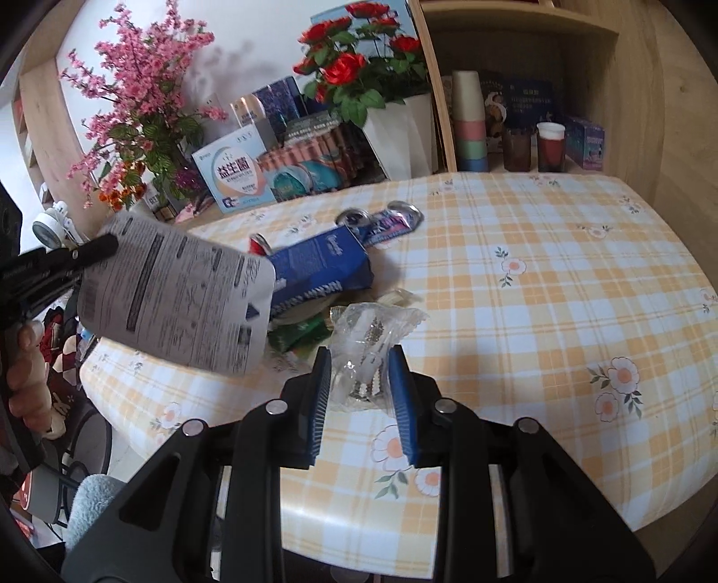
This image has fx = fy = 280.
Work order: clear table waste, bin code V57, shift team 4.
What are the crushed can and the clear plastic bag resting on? A cloth-covered table
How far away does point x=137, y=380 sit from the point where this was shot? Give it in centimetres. 31.1 centimetres
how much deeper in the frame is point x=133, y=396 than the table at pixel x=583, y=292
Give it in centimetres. 6.1 centimetres
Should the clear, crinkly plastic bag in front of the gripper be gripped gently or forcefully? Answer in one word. Gently
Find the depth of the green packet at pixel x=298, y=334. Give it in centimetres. 25.0 centimetres
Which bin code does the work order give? The work order gives bin code V57.
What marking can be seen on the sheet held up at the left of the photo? It is covered in small dark printed text.
